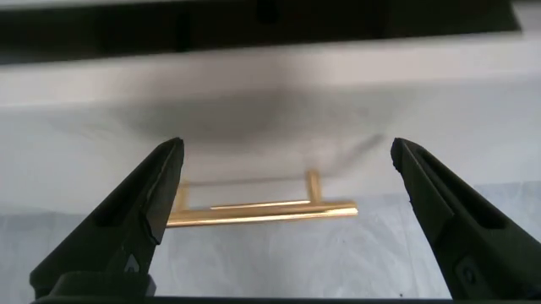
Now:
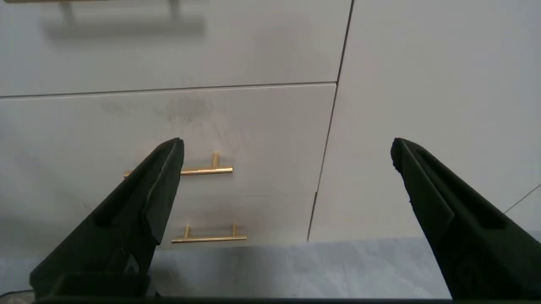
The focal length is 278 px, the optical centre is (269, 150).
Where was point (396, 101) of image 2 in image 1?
out of view
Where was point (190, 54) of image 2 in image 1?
out of view
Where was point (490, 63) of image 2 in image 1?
out of view
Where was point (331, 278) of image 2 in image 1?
[386, 234]
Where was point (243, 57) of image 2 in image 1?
out of view
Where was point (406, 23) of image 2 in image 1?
out of view
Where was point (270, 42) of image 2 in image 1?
out of view
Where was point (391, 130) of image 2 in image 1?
out of view
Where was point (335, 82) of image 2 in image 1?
out of view
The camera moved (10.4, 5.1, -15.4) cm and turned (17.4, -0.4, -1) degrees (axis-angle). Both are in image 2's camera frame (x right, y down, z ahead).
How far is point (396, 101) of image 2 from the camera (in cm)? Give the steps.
Match in image 1: out of view, so can't triangulate
Estimated depth ≈ 38.0 cm
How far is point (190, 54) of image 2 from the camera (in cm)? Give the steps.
Match in image 1: out of view, so can't triangulate
Estimated depth ≈ 29.9 cm
